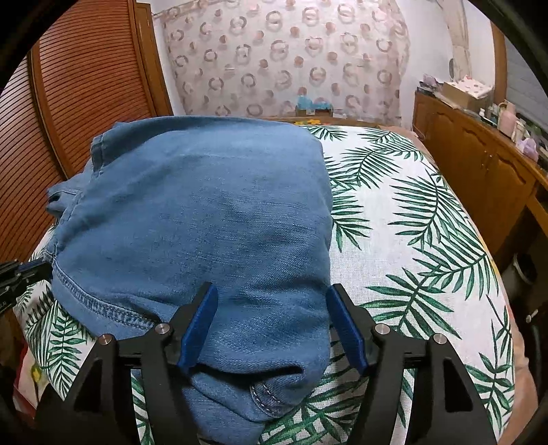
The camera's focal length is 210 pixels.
**Question:** Between the surface at (x=212, y=395) and the palm-leaf sheet at (x=411, y=239), which is nearer the lens?
**Answer:** the surface at (x=212, y=395)

**Question:** Between the surface at (x=362, y=364) and the surface at (x=152, y=210), which is nearer the lens?
**Answer:** the surface at (x=362, y=364)

**Question:** Between the surface at (x=336, y=95) and the surface at (x=270, y=316), which is nearer the lens?
**Answer:** the surface at (x=270, y=316)

**Question:** Between the surface at (x=187, y=283) and the surface at (x=259, y=99), which is nearer the lens?
**Answer:** the surface at (x=187, y=283)

**Question:** How far does the palm-leaf sheet at (x=411, y=239) sit from the surface at (x=152, y=210)?
**Answer:** approx. 22.5 cm

